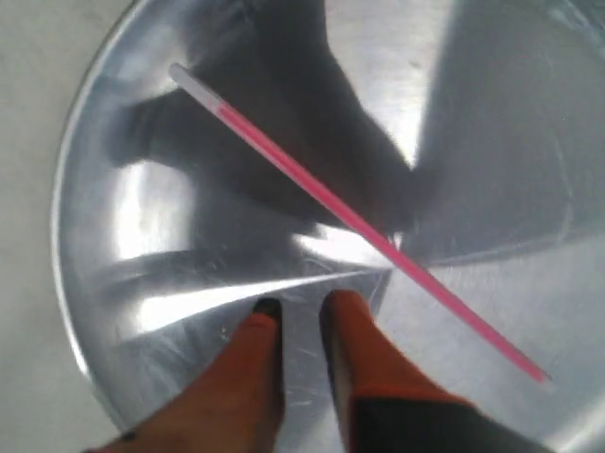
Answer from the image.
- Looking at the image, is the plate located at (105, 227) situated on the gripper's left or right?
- It's left for the plate.
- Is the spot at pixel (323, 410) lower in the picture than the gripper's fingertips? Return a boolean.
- True.
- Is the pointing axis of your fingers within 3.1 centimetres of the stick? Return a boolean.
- true
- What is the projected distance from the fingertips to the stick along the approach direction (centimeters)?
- Close to 6.7 centimetres.
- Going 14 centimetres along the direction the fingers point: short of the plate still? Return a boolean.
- false
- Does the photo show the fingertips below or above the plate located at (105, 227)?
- In the photo, the fingertips are below the plate located at (105, 227).
